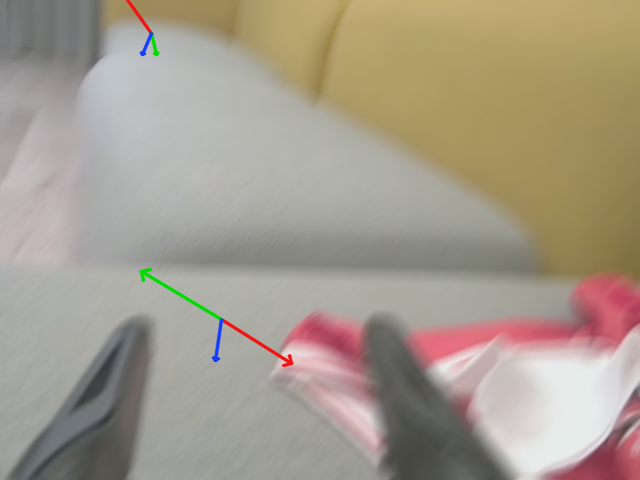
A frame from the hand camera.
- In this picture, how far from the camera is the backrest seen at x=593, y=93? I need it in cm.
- Depth: 78.8 cm.
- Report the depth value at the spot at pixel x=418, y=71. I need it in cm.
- Maybe 118.7 cm.
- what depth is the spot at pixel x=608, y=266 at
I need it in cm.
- 74.4 cm.
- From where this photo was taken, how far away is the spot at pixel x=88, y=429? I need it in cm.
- I'd estimate 7.0 cm.
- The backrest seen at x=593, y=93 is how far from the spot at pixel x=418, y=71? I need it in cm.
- About 45.9 cm apart.
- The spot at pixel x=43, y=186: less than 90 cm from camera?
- nope
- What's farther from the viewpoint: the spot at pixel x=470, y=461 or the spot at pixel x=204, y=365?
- The spot at pixel x=204, y=365 is more distant.
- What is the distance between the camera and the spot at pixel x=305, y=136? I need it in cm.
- Estimated at 86.2 cm.
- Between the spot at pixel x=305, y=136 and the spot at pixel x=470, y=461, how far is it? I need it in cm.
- roughly 81.2 cm
